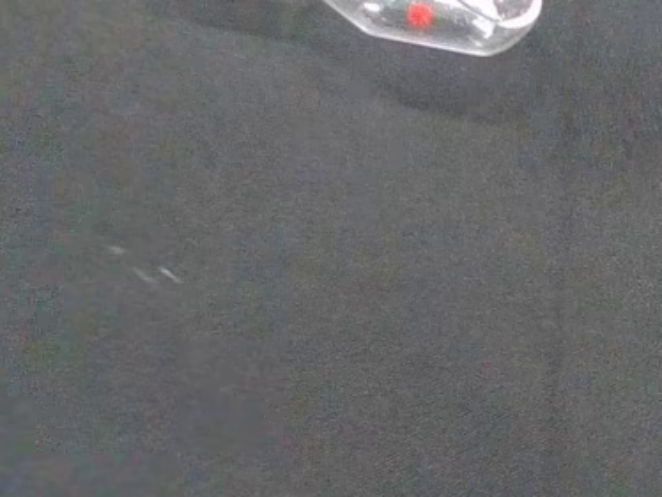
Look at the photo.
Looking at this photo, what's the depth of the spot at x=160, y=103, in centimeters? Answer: Close to 28.9 cm.
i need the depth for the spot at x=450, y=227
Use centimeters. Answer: 28.3 cm from the camera.
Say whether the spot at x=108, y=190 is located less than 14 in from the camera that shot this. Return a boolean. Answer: True
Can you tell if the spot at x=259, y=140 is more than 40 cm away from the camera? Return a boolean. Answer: False
